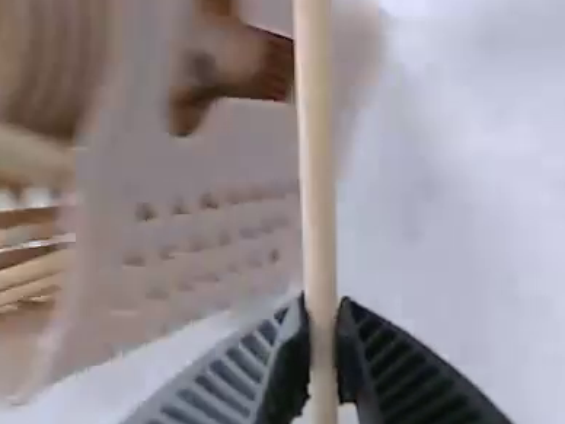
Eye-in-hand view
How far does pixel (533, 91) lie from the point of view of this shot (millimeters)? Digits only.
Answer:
246
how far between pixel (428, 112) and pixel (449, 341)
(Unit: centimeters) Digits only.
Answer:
9.8
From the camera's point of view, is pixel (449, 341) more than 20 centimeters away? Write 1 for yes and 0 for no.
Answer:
1
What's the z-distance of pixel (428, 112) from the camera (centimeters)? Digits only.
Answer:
26.7
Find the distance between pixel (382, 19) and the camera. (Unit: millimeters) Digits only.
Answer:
270
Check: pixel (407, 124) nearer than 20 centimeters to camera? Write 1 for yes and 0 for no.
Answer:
0
